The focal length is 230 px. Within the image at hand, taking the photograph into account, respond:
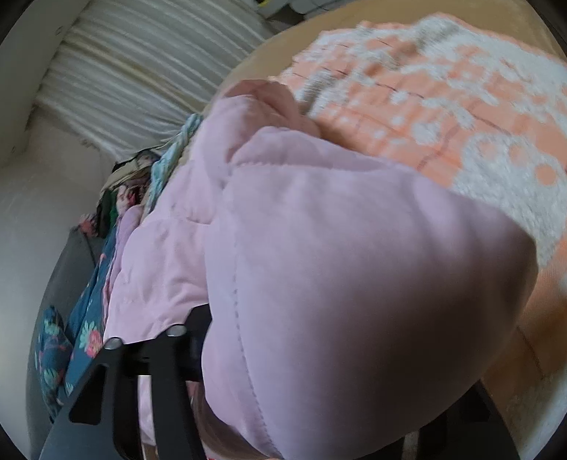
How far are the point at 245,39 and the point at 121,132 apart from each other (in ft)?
5.588

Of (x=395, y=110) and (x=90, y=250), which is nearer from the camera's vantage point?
(x=395, y=110)

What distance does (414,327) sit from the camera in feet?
0.151

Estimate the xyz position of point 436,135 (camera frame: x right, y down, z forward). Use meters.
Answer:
(0.093, -0.057, 0.105)

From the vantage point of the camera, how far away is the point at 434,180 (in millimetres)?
98

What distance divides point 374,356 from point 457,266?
0.036 m

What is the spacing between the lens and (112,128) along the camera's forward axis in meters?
1.795

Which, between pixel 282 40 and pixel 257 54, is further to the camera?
pixel 257 54

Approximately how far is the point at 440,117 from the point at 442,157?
0.120 feet

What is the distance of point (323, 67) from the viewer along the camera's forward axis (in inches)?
9.73

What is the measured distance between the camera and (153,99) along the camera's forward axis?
1822 millimetres

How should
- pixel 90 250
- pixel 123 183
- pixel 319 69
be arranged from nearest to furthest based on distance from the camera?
pixel 319 69, pixel 90 250, pixel 123 183

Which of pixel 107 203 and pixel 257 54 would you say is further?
pixel 107 203

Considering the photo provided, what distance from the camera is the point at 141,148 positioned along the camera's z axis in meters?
2.091

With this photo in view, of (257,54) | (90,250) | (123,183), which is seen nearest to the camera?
(257,54)

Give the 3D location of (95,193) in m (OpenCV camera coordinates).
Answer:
(-2.412, -0.484, 2.130)

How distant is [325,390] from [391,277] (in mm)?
32

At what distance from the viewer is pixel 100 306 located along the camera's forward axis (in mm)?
654

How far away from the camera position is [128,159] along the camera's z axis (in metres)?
2.021

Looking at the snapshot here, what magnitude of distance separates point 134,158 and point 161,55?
3.851 ft

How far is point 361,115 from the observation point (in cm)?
16.1

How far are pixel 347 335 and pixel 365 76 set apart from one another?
22.0 cm

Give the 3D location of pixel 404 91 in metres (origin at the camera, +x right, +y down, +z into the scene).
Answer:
(0.097, -0.111, 0.137)
